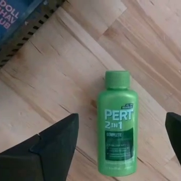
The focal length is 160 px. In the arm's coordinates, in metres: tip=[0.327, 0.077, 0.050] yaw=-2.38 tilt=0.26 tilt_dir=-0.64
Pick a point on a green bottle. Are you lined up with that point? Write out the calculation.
Green bottle: pixel (117, 125)
Going straight down, the gripper lands at: (123, 108)
Gap right in the image ≈ -0.005 m
Gap up in the image ≈ -0.016 m
Image right, in the arm's axes = (cos(yaw), sin(yaw)) = (cos(-2.38), sin(-2.38)) = (-0.724, -0.690)
Image up, in the arm's axes = (-sin(yaw), cos(yaw)) = (0.690, -0.724)
Move = gap right · image right + gap up · image up = -0.005 · (-0.724, -0.690) + (-0.016) · (0.690, -0.724) = (-0.007, 0.015) m
Goal = tip + move = (0.327, 0.077) + (-0.007, 0.015) = (0.320, 0.092) m
Length of the move = √((-0.007)² + 0.015²) = 0.017 m
Lined up (within 0.02 m)? 0.017 < 0.02, so yes
